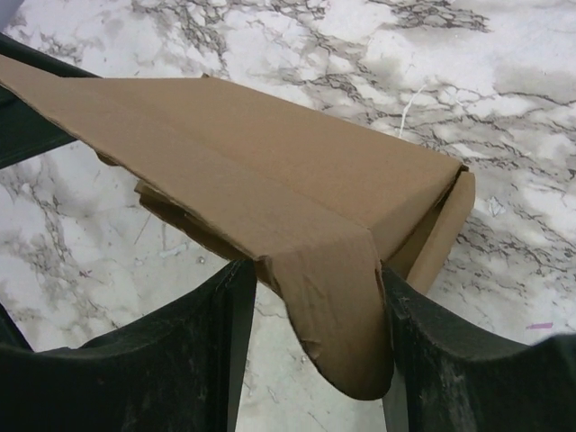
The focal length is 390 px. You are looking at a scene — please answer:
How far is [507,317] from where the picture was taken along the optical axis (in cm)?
18.9

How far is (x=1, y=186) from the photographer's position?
1.401 feet

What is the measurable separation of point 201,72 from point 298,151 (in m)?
0.207

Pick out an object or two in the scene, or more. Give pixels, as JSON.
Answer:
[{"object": "paper box", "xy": [246, 162]}]

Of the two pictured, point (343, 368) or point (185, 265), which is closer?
point (343, 368)

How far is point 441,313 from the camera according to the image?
0.088 metres

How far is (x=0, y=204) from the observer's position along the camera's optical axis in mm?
418

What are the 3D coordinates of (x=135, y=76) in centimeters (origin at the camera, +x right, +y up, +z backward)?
(-14.2, 13.1, -38.0)

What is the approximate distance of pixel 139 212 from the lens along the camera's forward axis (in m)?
0.327

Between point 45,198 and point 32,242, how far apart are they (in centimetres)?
4.3

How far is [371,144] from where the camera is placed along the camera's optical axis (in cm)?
18.7

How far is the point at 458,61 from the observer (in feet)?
0.783

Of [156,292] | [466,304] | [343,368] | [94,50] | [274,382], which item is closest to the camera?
[343,368]

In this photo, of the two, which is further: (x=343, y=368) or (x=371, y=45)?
(x=371, y=45)

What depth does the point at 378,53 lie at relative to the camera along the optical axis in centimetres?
26.7

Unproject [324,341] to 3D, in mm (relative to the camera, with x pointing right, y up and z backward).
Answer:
(10, -33, -101)

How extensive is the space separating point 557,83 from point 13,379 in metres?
0.263

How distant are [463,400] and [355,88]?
0.245m
